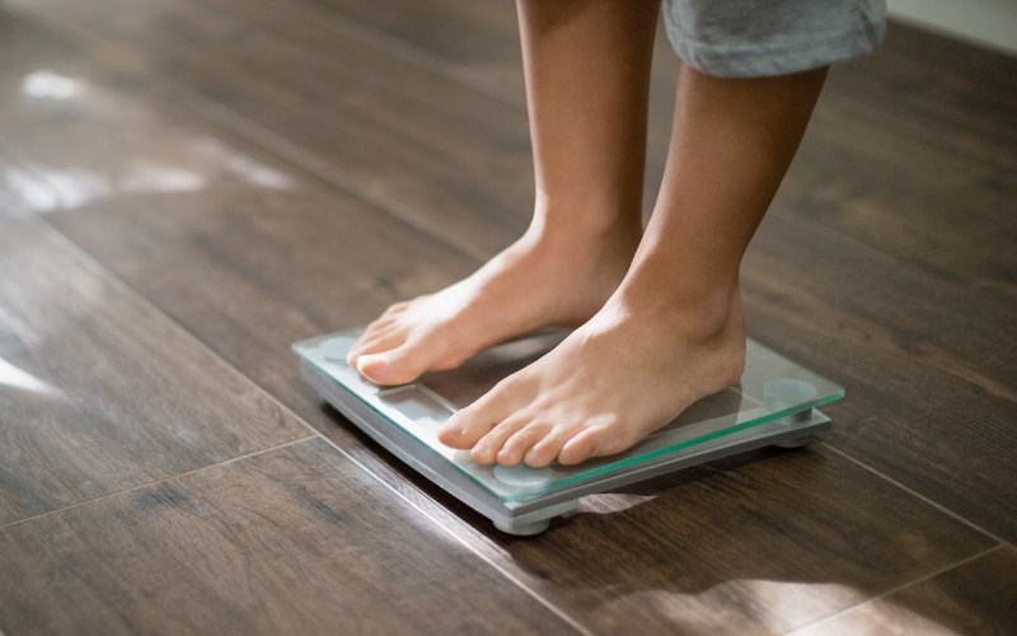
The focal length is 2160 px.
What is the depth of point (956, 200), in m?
2.265
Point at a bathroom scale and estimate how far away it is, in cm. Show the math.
Pixel: (559, 486)
Opposite edges: (319, 394), (826, 429)
Span in the image = sqrt((826 - 319)**2 + (429 - 394)**2) = 508 px
Physical span ~ 39.0 cm
Distance = focal length * physical span / span in the image = 2160 * 39.0 / 508 = 165.8 cm
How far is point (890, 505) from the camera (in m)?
1.623
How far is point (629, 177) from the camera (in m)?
1.743
